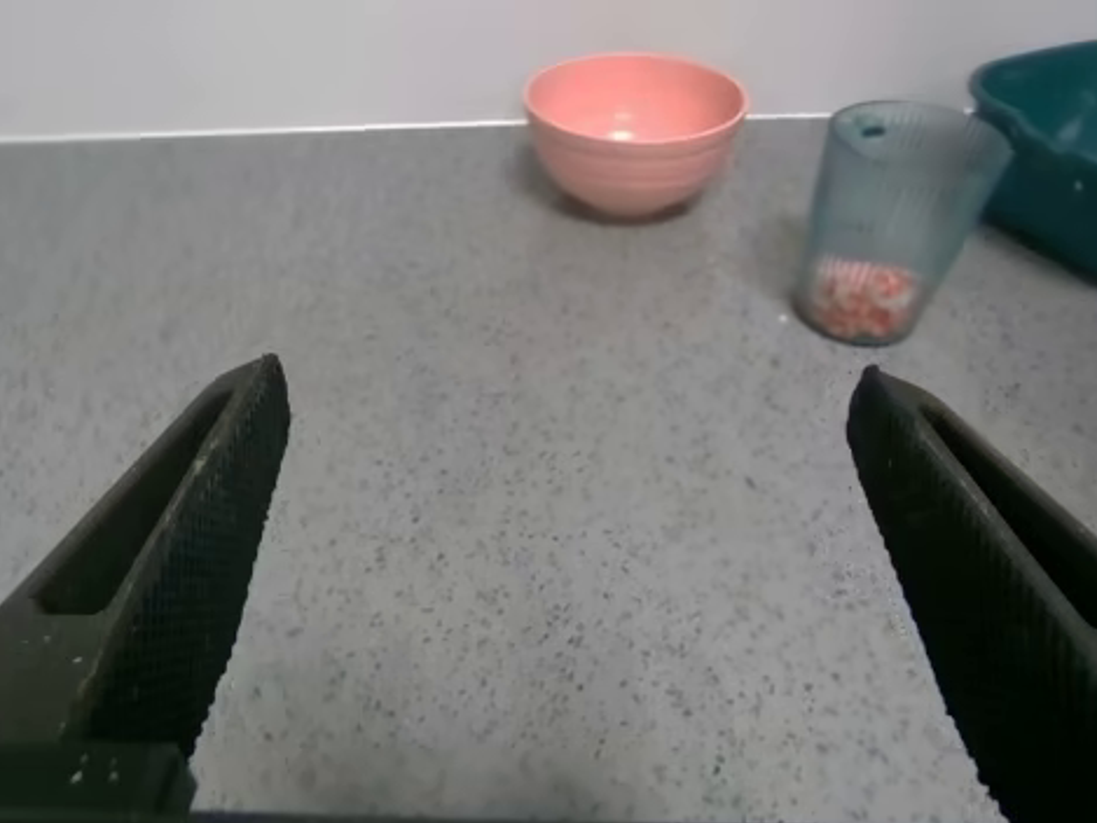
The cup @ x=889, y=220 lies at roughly 36.6 centimeters from the camera.
